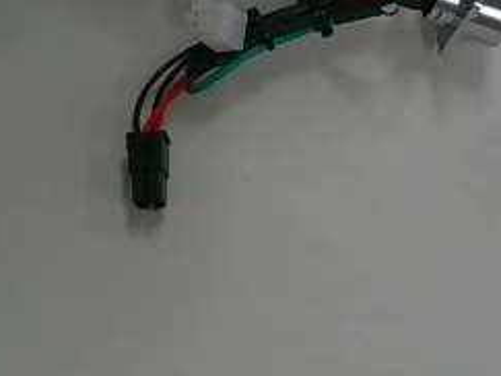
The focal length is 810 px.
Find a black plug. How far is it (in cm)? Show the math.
Position in the image: (147, 158)
Edge pixels: (148, 133), (148, 207)
Size in pixels = 207 − 133 = 74 px
Real size ≈ 2.6 cm
Distance = focal length × real size ÷ size in pixels = 810 × 2.6 ÷ 74 = 28.5 cm
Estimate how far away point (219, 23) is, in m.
0.284
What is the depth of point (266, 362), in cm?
27.5
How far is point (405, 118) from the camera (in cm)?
31.4
